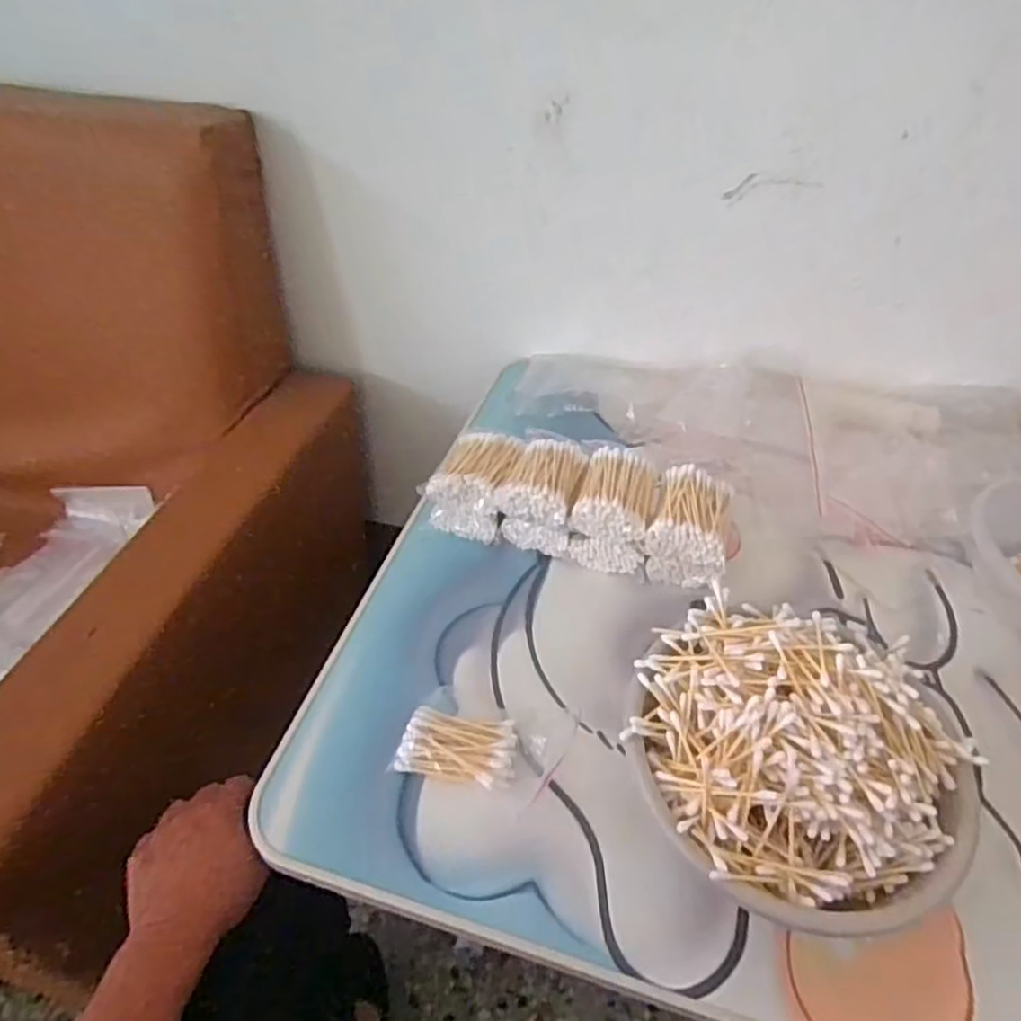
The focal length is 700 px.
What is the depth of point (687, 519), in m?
0.530
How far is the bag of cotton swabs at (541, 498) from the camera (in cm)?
59.2
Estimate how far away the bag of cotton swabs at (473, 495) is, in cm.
60.9
